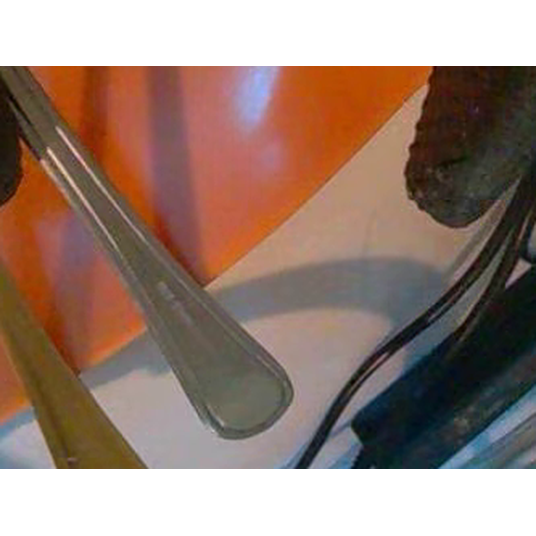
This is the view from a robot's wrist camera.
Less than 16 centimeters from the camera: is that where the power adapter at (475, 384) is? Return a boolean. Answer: false
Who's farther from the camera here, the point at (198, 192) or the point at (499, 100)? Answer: the point at (198, 192)
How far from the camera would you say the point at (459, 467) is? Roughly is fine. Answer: ~39 centimeters
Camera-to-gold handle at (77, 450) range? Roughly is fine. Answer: ~12 centimeters
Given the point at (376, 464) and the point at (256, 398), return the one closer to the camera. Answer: the point at (256, 398)
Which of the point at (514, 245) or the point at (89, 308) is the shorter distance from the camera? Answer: the point at (89, 308)
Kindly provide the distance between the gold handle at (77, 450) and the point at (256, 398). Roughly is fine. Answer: ~3 centimeters
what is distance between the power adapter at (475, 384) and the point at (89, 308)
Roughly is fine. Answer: ~27 centimeters
